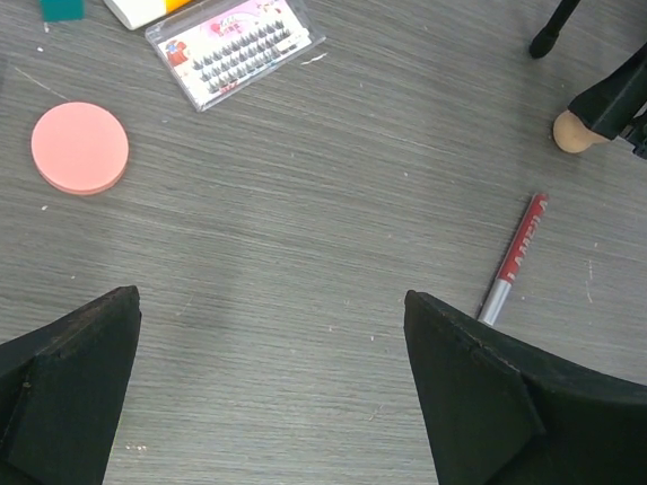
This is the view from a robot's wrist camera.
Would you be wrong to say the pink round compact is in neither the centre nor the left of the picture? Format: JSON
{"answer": "yes"}

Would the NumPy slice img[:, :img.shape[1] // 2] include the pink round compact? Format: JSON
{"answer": "yes"}

